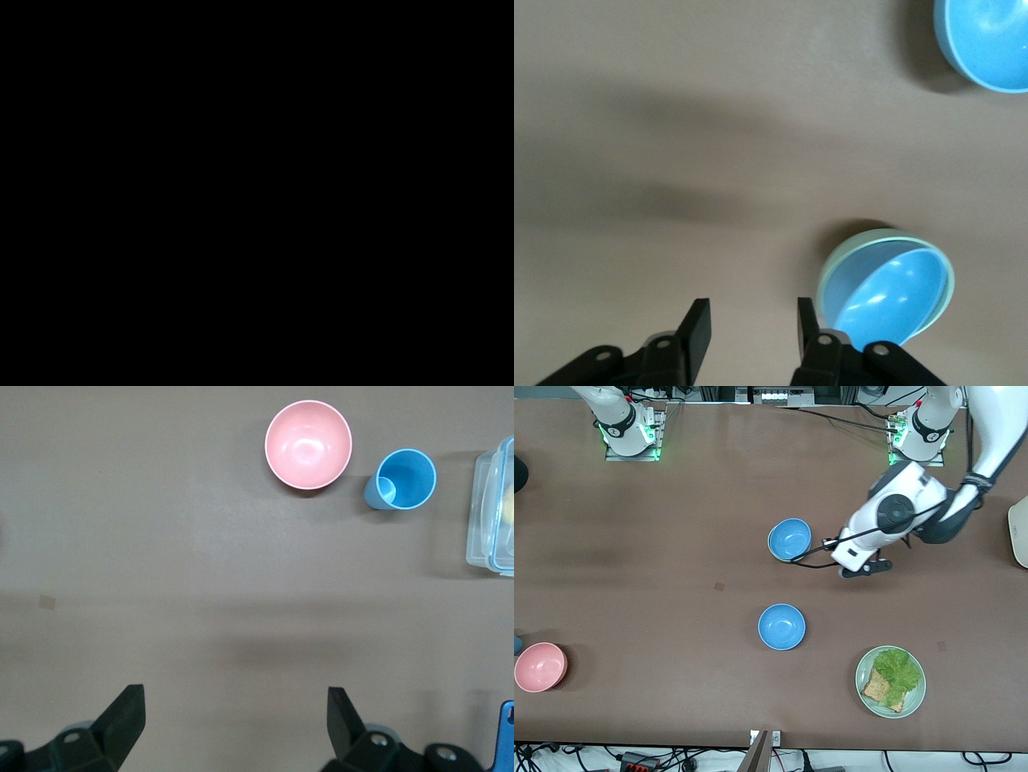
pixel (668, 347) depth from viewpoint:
0.112 meters.
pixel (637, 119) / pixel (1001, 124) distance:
0.346 meters.
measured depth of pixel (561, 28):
0.252 meters.
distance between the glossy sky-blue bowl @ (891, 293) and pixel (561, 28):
0.398 meters.
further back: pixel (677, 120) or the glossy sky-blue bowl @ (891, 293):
The glossy sky-blue bowl @ (891, 293).
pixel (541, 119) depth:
0.279 meters.
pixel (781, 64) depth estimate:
0.270 meters.
